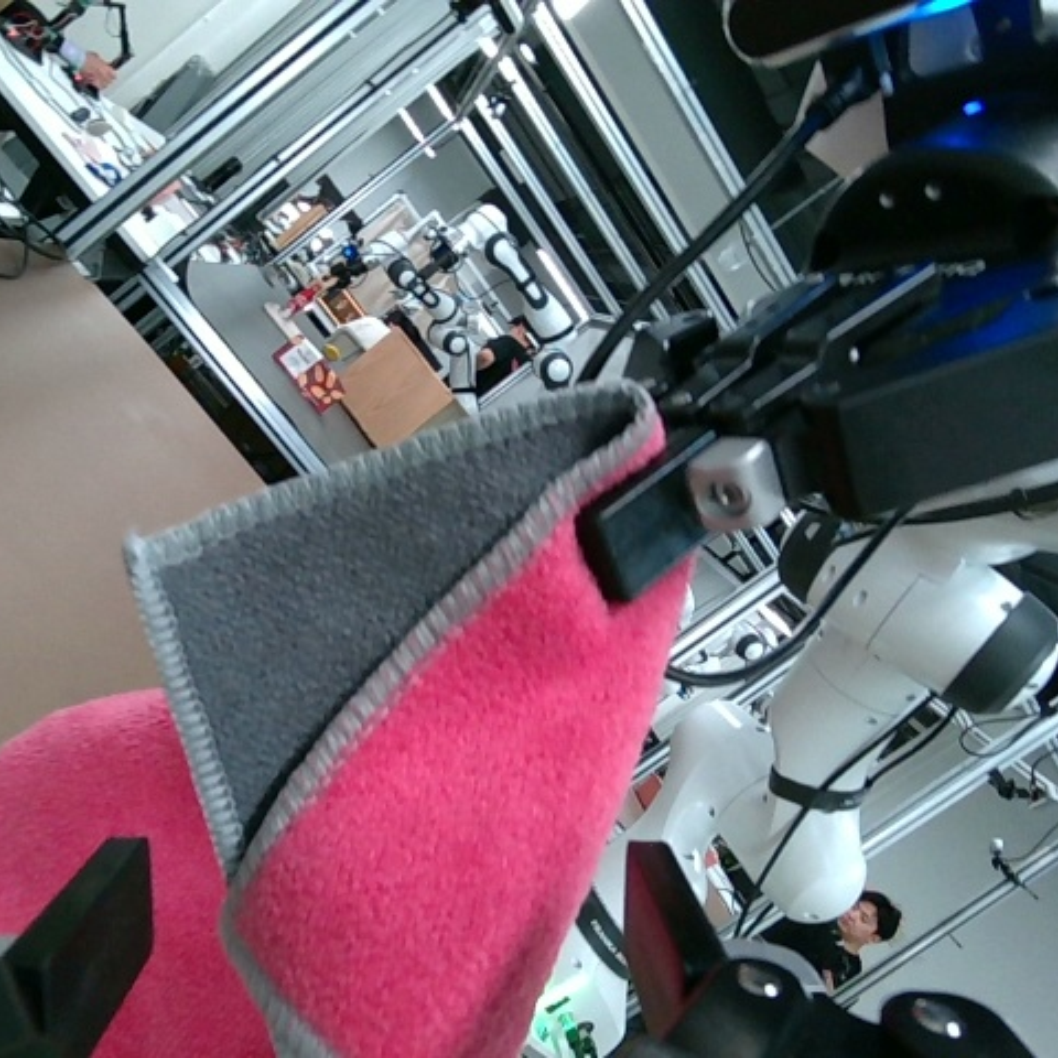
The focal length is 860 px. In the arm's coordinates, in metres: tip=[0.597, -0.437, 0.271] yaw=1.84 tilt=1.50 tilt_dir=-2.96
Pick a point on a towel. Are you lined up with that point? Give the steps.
Towel: at (441, 726)
Spot straight below the gripper: (391, 861)
Gap right in the image ≈ -0.020 m (measured parallel to the ground, though from here the point appears right of the landing spot)
Gap up in the image ≈ -0.011 m (measured parallel to the ground, though from here the point appears above the landing spot)
Image right, in the arm's axes = (cos(yaw), sin(yaw)) = (cos(1.84), sin(1.84)) = (-0.266, 0.964)
Image up, in the arm's axes = (-sin(yaw), cos(yaw)) = (-0.964, -0.266)
Move = gap right · image right + gap up · image up = -0.020 · (-0.266, 0.964) + (-0.011) · (-0.964, -0.266) = (0.016, -0.016) m
New position = tip + move = (0.597, -0.437) + (0.016, -0.016) = (0.613, -0.453) m
Distance to move = √(0.016² + (-0.016)²) = 0.023 m
Lined up (within 0.02 m)? 0.023 ≥ 0.02, so no
